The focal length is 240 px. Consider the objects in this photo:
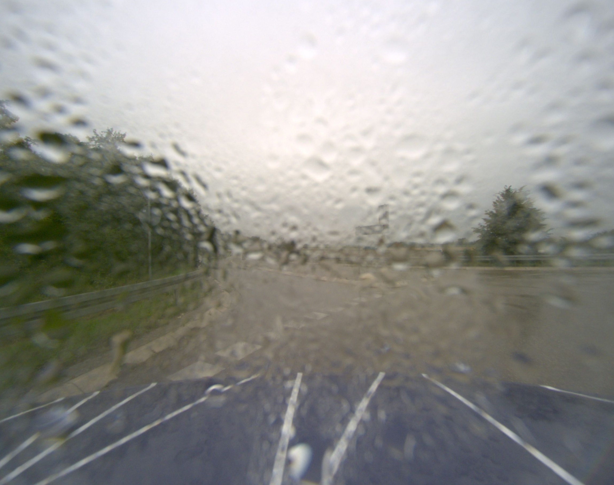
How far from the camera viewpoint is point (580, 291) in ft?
28.2

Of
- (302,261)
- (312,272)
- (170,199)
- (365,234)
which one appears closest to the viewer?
(365,234)

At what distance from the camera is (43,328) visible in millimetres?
2837

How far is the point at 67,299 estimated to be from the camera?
8.17 metres

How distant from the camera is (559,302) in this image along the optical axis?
7.06 meters

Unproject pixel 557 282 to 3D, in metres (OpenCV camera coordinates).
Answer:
(10.73, 1.74, 10.74)

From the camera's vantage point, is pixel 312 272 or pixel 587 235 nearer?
pixel 312 272

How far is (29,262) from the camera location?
10.6 m

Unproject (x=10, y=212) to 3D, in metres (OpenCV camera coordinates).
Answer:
(-9.77, -0.98, 7.75)

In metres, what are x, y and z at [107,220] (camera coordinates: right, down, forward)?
(-15.10, -1.62, 17.94)

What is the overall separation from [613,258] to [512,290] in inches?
455

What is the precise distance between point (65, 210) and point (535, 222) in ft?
98.9

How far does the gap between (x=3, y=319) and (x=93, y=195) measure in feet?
43.5

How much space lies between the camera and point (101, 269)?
13103mm

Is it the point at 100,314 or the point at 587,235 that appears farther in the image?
the point at 587,235

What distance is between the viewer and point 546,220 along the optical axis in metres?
19.0

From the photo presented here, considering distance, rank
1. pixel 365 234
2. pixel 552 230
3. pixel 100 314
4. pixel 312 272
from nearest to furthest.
pixel 100 314 → pixel 365 234 → pixel 312 272 → pixel 552 230

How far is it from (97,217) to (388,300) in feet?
61.1

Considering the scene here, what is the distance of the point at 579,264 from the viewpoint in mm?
17284

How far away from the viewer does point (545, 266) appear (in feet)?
52.8

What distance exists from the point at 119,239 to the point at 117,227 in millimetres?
4407

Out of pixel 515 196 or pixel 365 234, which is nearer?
pixel 365 234

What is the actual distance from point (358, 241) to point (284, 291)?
5215 mm
